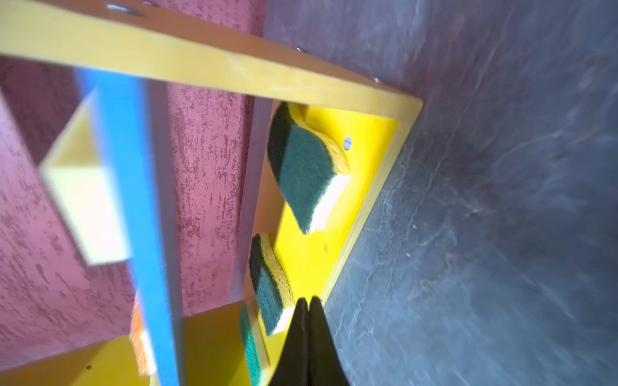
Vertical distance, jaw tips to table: 7.8 centimetres
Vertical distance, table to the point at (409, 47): 0.0 centimetres
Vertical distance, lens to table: 12.3 centimetres
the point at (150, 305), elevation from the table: 14.0 centimetres
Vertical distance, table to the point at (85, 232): 16.9 centimetres
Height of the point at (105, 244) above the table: 16.3 centimetres
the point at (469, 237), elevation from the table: 0.0 centimetres
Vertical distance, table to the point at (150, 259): 13.7 centimetres
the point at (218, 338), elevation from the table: 7.3 centimetres
